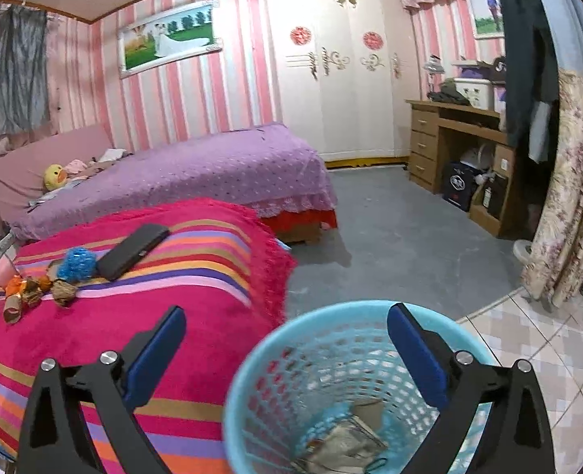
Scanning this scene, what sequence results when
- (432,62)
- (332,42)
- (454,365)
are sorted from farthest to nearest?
1. (332,42)
2. (432,62)
3. (454,365)

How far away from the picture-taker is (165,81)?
7.376 feet

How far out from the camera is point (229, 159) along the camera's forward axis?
1054 millimetres

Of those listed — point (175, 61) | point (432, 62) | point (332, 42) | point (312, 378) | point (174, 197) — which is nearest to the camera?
point (312, 378)

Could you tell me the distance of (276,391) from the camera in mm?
240

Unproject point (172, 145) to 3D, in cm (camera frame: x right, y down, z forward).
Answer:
(-113.7, -87.7, 209.2)

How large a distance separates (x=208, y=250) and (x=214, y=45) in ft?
9.570

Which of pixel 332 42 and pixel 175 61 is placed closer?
pixel 332 42

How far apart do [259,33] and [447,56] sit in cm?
206.1

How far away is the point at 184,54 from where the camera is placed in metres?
2.119

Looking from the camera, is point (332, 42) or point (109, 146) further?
point (109, 146)

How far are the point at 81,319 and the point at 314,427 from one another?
1.293 feet

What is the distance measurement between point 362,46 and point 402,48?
485 millimetres

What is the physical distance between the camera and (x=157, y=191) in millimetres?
987

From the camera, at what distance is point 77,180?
4.955 feet

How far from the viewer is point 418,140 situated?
1792 millimetres

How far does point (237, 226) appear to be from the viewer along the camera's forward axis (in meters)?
0.472

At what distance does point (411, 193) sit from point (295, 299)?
1.375 metres

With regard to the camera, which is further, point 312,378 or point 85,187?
point 85,187

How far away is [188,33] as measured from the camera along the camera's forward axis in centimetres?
198.4

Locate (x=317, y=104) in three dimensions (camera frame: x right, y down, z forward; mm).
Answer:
(258, -1259, 2145)

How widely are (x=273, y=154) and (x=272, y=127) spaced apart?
3.761 ft

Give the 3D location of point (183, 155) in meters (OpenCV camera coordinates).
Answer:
(-0.674, -0.507, 1.406)
